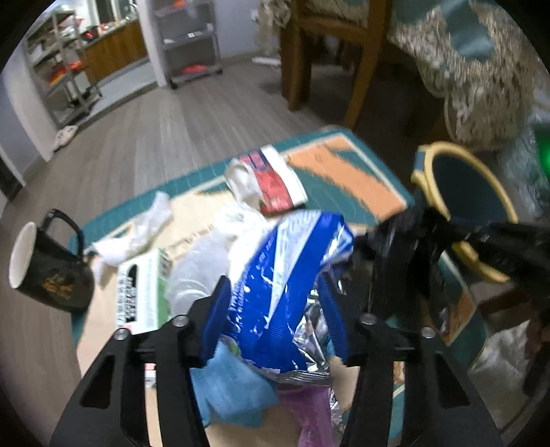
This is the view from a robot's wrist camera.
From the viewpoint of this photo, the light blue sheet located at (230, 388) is 4.6in away.
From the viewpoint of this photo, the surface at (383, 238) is 5.2in away.
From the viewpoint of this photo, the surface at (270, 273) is 5.7in away.
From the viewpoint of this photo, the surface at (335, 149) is 11.6in away.
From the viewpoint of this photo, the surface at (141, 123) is 32.2in away.
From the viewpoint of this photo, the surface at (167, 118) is 31.8in away.
